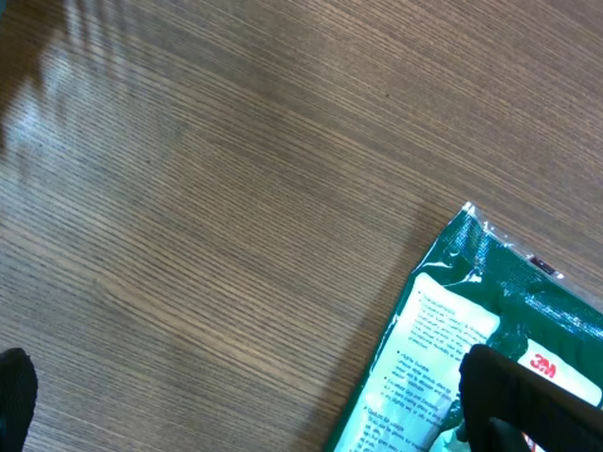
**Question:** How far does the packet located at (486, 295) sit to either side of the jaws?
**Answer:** right by 13.2 centimetres

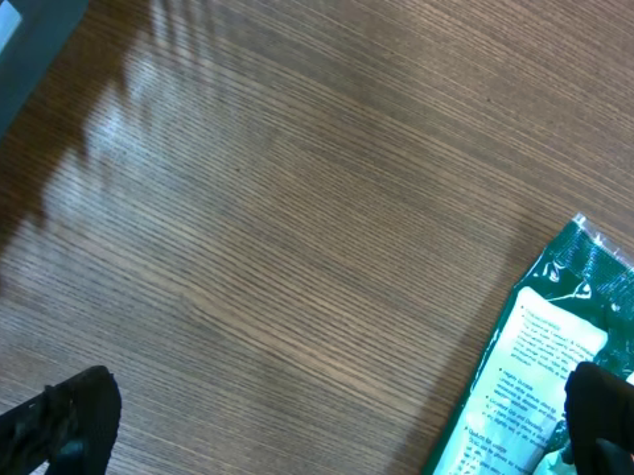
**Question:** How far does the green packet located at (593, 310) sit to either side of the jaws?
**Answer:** right by 13.4 centimetres

